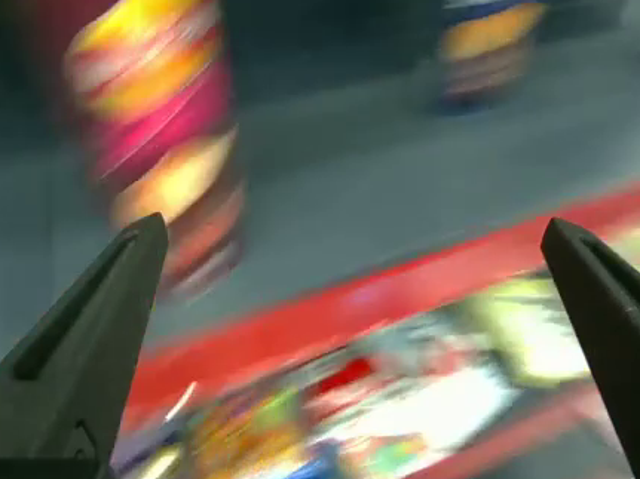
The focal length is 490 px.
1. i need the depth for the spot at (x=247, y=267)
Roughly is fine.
around 34 centimetres
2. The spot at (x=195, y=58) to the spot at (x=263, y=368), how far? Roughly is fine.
around 19 centimetres
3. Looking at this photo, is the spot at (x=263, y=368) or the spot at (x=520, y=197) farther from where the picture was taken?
the spot at (x=520, y=197)
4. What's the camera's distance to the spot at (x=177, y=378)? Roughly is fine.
around 29 centimetres
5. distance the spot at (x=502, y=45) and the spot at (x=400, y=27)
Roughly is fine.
around 14 centimetres
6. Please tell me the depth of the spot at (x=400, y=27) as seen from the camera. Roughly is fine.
around 57 centimetres
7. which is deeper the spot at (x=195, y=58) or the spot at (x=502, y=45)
the spot at (x=502, y=45)
